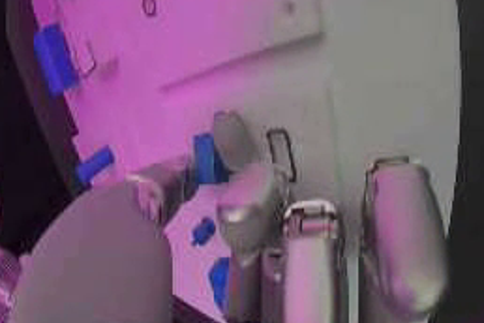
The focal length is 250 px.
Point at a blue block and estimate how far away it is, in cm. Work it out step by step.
Location: (59, 70)
Opposite edges: (43, 29), (66, 89)
Span in pixels = √((66 − 43)² + (89 − 29)²) = 64 px
True span ≈ 5.9 cm
Depth = focal length × true span ÷ span in pixels = 250 × 5.9 ÷ 64 = 23.0 cm
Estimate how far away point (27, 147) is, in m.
0.524
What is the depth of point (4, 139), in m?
0.478
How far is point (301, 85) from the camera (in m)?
0.106
